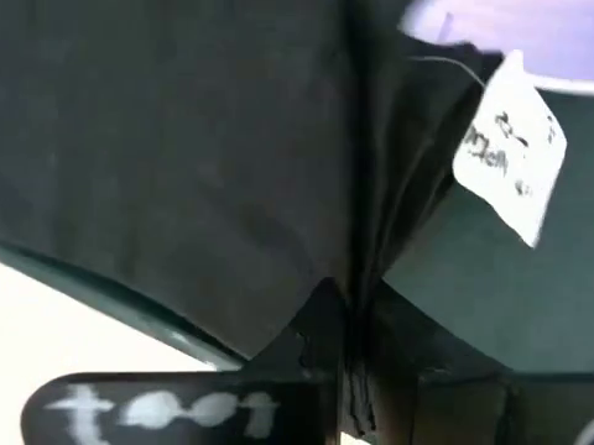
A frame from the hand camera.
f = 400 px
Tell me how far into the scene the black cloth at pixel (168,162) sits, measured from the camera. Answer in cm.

16.8 centimeters

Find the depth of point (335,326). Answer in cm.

7.5 centimeters

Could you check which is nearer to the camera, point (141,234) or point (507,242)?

point (507,242)

